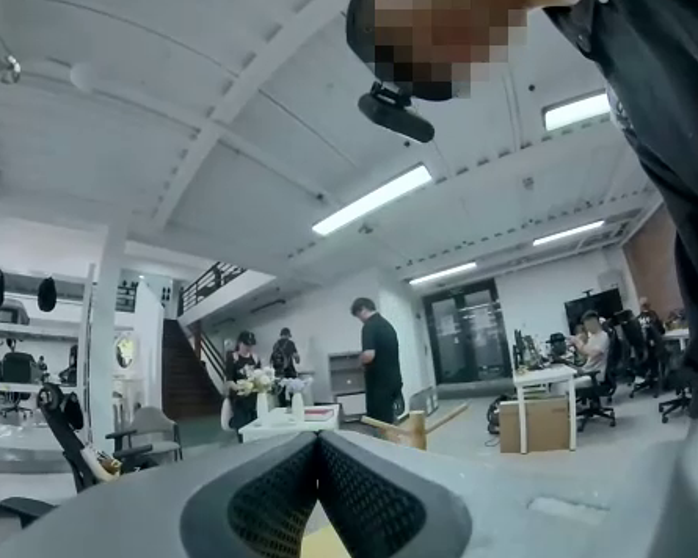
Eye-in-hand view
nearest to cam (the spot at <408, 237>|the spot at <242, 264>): the spot at <242, 264>
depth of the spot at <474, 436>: 270 cm
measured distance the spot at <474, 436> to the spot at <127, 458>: 377 cm
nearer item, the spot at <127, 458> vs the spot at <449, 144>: the spot at <127, 458>
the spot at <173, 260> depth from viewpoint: 685 cm
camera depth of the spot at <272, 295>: 514 cm
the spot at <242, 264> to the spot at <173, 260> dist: 574 cm
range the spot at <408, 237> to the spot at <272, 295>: 317 cm
